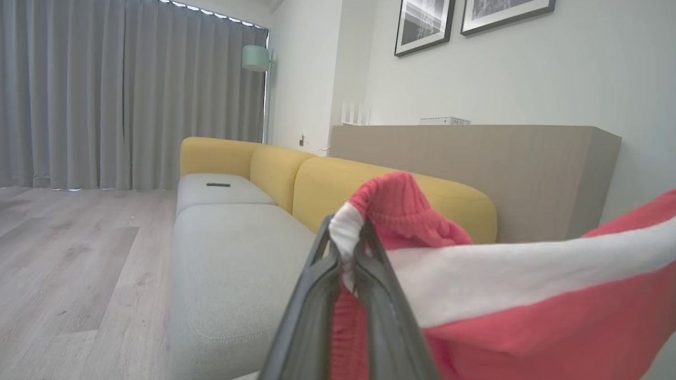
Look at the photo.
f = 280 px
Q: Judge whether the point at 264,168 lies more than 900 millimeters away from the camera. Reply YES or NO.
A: YES.
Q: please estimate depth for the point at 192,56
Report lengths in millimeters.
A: 3178 millimeters.
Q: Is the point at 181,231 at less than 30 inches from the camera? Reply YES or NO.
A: NO.
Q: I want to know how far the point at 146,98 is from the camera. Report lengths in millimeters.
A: 3034 millimeters.
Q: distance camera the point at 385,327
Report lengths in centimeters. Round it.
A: 6 centimeters.
